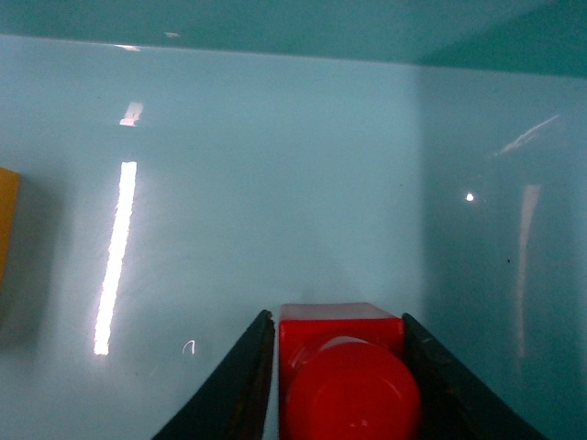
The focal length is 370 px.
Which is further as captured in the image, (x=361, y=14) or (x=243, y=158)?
(x=243, y=158)

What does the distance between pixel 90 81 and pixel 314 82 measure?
0.079 m

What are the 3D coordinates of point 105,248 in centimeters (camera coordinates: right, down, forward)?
(-6.6, 0.6, 12.5)

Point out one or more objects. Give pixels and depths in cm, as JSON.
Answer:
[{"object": "red block", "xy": [341, 379], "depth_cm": 6.9}]

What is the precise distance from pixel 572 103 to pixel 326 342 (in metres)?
0.133

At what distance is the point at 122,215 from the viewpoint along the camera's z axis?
12.6 cm

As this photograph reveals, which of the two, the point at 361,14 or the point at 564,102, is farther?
the point at 564,102

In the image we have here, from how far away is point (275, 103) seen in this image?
0.431ft

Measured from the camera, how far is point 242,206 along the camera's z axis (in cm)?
12.8

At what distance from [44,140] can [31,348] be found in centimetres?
7.1

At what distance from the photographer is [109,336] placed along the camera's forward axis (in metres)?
0.123

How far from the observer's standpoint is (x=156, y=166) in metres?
0.128

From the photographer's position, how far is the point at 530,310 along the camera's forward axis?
131 millimetres

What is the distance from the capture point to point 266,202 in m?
0.128

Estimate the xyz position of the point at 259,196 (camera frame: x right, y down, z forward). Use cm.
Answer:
(-1.4, -1.2, 12.8)

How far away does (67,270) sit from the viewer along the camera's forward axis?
0.407 feet

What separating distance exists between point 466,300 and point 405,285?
2.2cm
